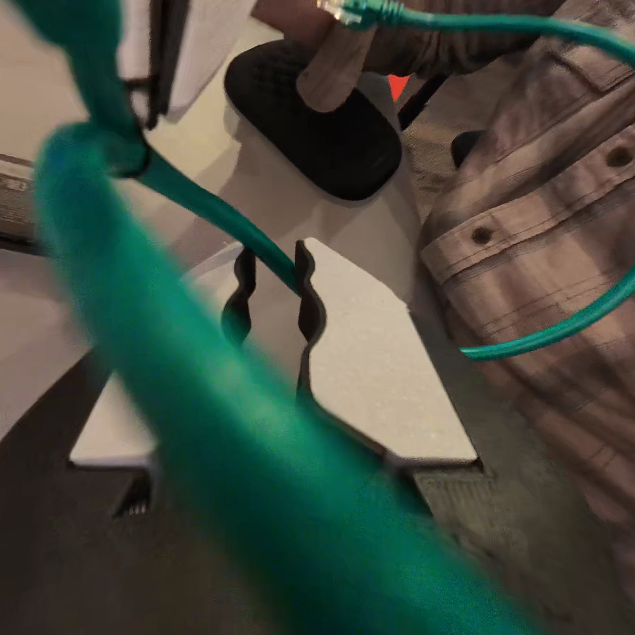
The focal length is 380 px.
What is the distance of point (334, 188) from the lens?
0.337 metres

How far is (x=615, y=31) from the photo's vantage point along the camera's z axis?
0.256m

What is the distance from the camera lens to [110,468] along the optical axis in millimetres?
61

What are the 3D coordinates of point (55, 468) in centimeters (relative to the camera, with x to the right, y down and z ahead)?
(-4.2, 2.3, 6.0)

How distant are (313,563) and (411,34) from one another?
14.29 inches

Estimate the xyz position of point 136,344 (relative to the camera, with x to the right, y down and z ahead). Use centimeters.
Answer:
(-2.4, 0.3, 4.7)

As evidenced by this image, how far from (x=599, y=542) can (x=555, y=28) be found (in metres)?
0.229

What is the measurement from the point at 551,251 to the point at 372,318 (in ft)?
0.786

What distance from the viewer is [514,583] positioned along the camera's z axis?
53 millimetres

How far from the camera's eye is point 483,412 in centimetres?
7.6

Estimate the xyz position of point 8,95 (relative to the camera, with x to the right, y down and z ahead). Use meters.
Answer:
(-0.226, -0.162, 0.237)

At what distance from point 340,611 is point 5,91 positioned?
1.175ft

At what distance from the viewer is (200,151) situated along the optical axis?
0.973ft

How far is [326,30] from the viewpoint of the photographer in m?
0.255

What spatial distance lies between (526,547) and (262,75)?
38.3 centimetres

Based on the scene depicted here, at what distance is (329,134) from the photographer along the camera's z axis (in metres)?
0.345

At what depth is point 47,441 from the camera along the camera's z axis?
63mm
